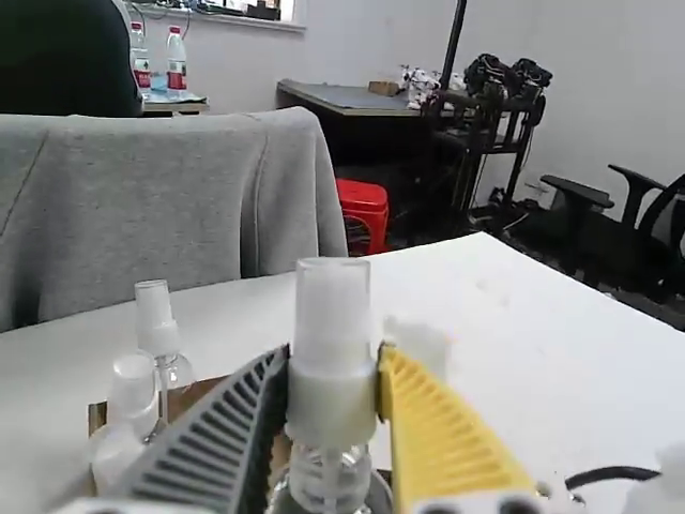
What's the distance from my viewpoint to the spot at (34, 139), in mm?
approximately 392 mm

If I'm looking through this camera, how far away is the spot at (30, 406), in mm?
approximately 380 mm

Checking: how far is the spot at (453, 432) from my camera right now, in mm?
approximately 93 mm

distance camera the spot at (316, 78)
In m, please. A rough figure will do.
approximately 2.19 m

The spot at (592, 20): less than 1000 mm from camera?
no

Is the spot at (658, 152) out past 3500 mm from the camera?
no

